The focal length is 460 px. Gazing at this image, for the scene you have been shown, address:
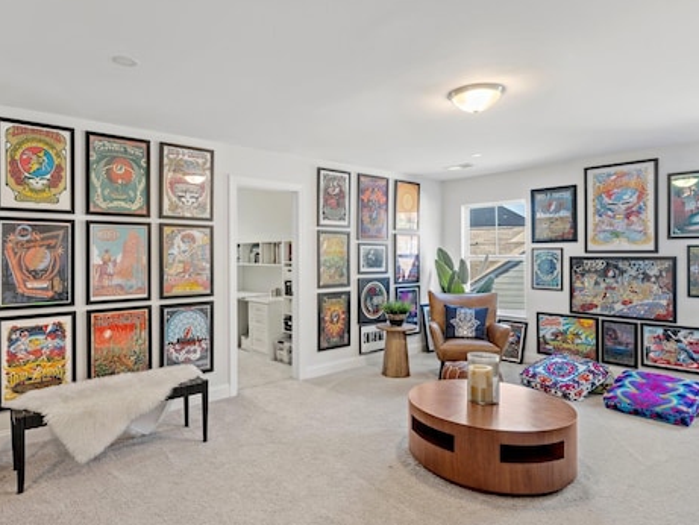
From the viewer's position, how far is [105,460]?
2.87 meters

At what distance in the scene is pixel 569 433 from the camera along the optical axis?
2.79 metres

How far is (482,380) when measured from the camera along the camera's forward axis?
3.11 meters

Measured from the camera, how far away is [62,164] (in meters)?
3.25

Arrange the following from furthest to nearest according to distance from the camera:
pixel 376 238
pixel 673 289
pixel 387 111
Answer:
pixel 376 238 → pixel 673 289 → pixel 387 111

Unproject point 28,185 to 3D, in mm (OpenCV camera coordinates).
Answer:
(-2342, -557, 3079)

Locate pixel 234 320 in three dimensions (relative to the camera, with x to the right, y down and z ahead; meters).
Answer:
(-1.12, 0.56, 4.32)

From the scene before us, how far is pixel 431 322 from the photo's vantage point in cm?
518

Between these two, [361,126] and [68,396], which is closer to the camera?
[68,396]

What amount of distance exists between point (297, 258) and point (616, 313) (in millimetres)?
3428

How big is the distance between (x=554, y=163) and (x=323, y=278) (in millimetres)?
2991

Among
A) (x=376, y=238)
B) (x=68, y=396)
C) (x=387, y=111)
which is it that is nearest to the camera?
(x=68, y=396)

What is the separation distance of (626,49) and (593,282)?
336 centimetres

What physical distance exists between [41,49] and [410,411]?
3.04m

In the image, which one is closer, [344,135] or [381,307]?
[344,135]

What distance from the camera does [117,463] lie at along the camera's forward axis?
2844 mm

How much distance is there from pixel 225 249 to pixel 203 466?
2.01 meters

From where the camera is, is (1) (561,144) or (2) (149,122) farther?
(1) (561,144)

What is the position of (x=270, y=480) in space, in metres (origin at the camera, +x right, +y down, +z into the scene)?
(-0.48, 1.31, 2.74)

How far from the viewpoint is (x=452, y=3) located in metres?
1.98

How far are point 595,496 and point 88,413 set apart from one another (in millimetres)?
2993

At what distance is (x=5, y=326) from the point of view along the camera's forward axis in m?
2.98

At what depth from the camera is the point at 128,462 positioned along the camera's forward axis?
2876 mm
